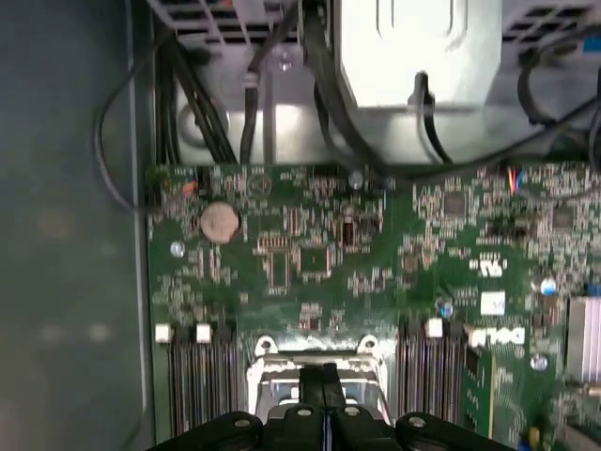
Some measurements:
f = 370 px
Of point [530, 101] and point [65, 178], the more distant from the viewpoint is point [530, 101].
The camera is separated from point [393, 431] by 9.7 cm.
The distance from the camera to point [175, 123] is 20.9 cm.
